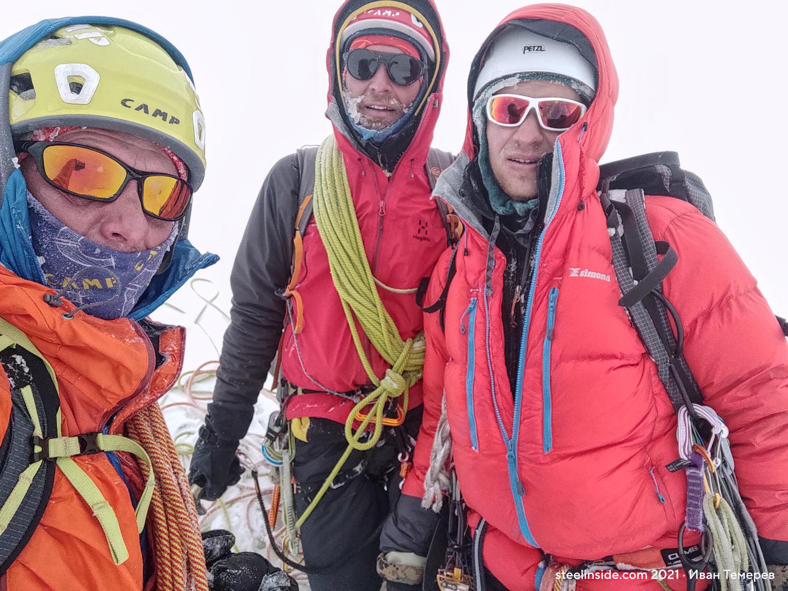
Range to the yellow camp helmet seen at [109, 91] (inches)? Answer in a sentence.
From where the picture was taken, the yellow camp helmet seen at [109, 91] is about 19.7 inches away.
